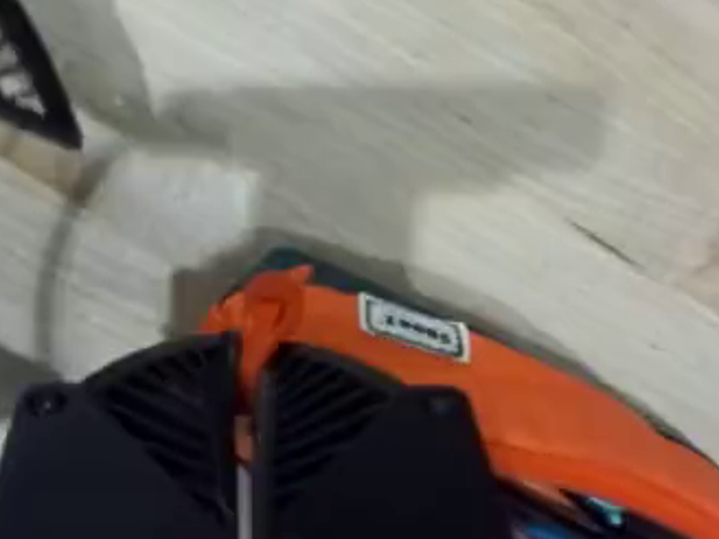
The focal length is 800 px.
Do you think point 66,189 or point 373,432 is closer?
point 373,432

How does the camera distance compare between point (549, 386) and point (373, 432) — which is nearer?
point (373, 432)

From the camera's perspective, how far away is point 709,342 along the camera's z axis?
0.33 meters

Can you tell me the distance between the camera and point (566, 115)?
0.31m

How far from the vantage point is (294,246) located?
0.30 meters

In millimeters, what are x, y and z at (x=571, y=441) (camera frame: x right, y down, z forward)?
(53, 44, 216)

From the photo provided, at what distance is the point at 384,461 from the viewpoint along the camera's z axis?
0.465 feet

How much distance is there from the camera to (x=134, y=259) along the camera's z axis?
29.4 cm

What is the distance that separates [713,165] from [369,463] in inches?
9.10

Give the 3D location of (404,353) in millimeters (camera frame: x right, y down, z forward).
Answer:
(12, 23, 223)

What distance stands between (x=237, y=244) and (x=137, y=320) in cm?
4.9

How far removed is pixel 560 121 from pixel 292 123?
9.8cm

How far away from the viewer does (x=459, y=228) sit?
0.31 meters

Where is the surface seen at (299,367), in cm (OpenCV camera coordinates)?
(-1.4, 2.2, 17.9)

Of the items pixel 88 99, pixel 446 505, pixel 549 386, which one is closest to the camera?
pixel 446 505

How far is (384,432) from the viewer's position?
5.85 inches

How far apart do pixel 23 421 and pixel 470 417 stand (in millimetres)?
85

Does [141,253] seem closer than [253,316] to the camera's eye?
No

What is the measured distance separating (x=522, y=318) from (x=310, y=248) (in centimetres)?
8.5

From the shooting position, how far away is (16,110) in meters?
0.18

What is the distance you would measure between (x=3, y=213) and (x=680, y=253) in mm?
254

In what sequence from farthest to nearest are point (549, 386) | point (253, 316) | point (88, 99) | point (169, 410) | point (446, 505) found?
point (88, 99) → point (549, 386) → point (253, 316) → point (169, 410) → point (446, 505)

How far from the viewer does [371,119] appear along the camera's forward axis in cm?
30.0
